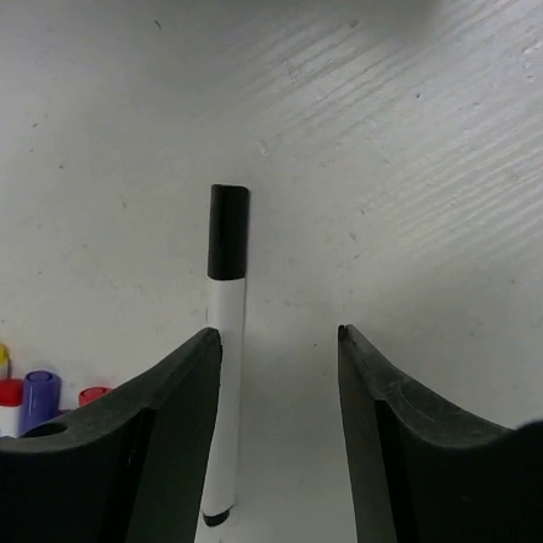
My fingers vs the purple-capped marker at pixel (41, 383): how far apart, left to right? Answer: 3.6 in to the left
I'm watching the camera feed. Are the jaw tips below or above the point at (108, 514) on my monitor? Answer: above
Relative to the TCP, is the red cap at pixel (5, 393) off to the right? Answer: no
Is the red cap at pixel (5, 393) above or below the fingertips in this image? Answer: below
